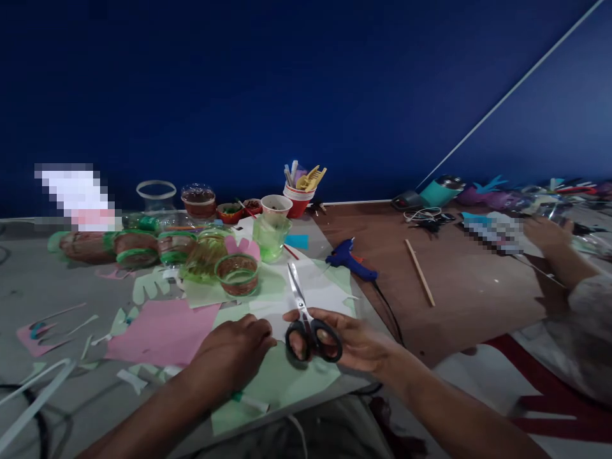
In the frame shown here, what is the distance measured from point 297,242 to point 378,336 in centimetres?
28.3

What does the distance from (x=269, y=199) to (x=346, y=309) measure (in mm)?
350

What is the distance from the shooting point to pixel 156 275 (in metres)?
0.343

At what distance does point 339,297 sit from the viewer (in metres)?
0.379

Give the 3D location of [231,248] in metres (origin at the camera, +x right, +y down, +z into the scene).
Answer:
(-0.113, 0.038, 0.299)

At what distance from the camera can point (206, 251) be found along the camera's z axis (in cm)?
32.5

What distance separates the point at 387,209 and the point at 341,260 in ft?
1.145

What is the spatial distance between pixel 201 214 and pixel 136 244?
0.463ft

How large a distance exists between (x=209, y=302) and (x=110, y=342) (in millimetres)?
134

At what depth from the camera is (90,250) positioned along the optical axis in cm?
30.8

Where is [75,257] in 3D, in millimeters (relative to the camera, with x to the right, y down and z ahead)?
(-378, 62, 303)

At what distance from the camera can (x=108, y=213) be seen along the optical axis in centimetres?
35.9

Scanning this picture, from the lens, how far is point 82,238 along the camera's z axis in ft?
1.001

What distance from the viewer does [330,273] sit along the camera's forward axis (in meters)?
0.420

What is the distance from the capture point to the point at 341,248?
46.3 centimetres

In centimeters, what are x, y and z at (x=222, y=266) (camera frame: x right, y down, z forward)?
(-13.4, 7.8, 31.5)

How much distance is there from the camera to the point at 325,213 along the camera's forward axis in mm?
579

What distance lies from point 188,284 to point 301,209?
33.8cm
